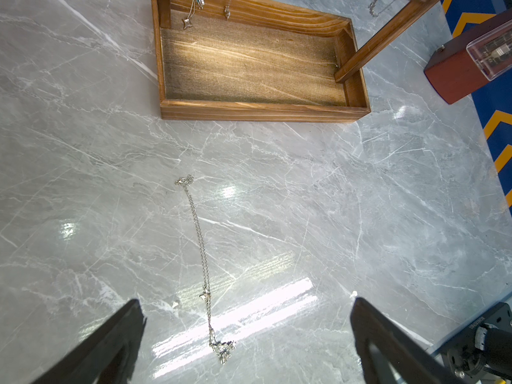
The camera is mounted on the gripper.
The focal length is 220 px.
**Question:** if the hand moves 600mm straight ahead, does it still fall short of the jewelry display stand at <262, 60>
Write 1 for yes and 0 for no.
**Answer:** 0

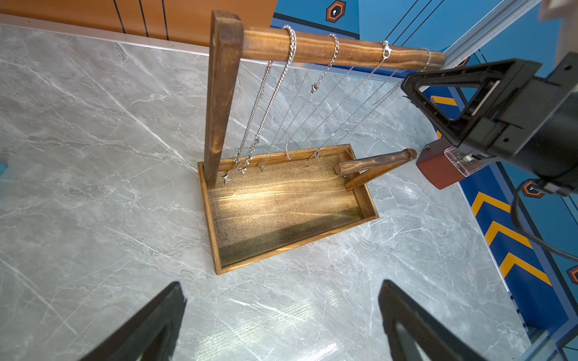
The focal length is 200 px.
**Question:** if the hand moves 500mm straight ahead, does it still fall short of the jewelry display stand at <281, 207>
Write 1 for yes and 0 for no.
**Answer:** 0

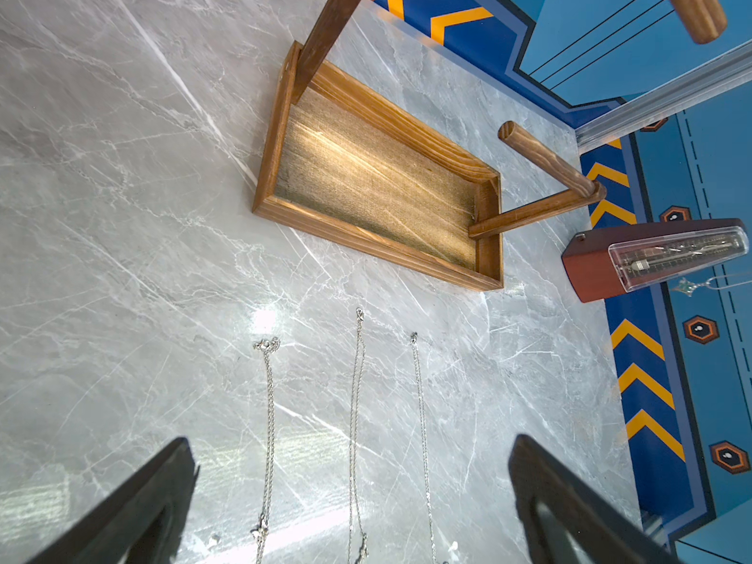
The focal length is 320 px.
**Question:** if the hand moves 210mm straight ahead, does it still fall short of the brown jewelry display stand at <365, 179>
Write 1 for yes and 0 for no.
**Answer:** 1

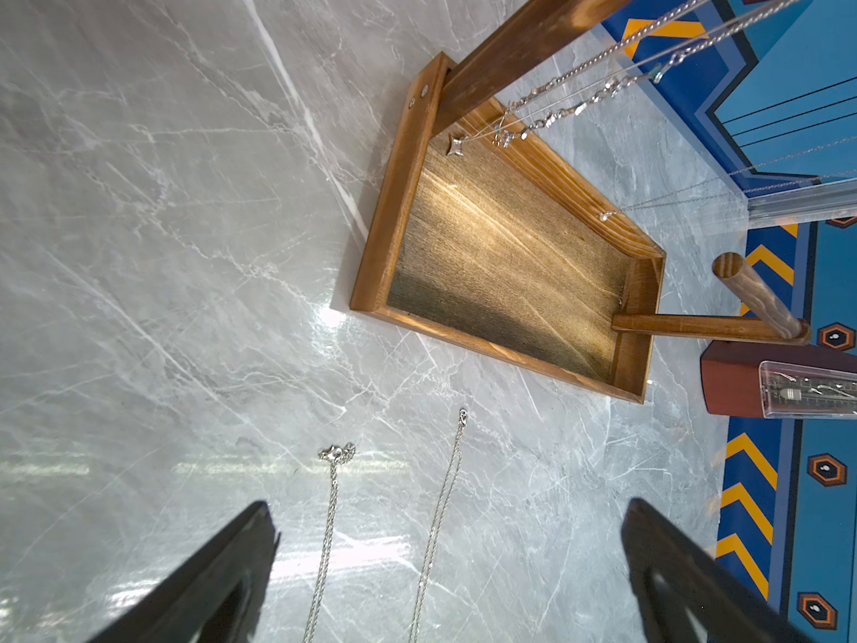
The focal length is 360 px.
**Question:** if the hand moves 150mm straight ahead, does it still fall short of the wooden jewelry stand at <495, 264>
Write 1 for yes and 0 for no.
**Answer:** 1

